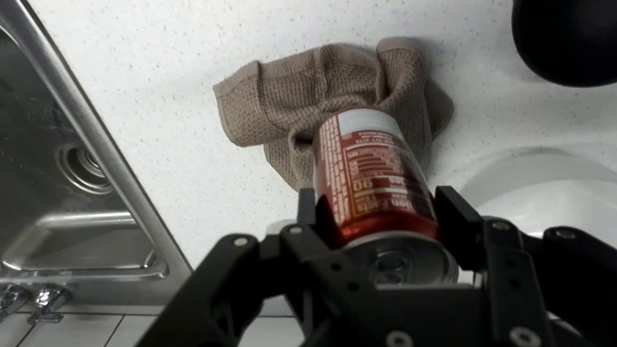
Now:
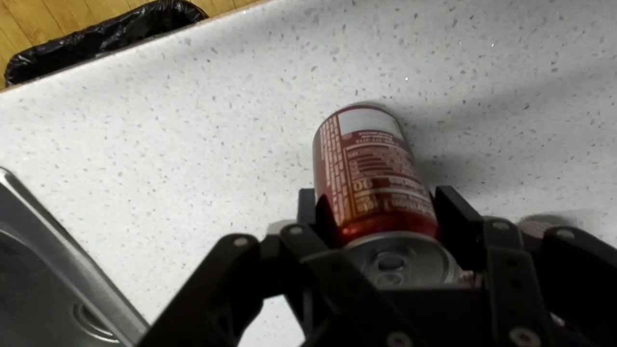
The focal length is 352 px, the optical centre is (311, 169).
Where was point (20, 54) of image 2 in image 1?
out of view
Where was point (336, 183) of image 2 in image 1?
moved
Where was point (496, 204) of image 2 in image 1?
[361, 25]
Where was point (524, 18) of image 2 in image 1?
out of view
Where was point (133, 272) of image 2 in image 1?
[93, 71]
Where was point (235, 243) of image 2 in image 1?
on the gripper
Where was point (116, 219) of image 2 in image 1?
[79, 16]
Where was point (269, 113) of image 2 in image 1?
out of view
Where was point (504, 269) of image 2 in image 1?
on the gripper
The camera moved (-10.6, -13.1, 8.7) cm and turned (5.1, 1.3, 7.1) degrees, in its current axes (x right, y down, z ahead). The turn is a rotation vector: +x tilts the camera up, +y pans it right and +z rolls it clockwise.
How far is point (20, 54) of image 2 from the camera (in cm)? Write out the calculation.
Same point in image 1: out of view, so can't triangulate
Depth ≈ 60.8 cm
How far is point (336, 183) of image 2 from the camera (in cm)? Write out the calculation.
Same point in image 1: it moved, so can't triangulate
Depth ≈ 15.5 cm
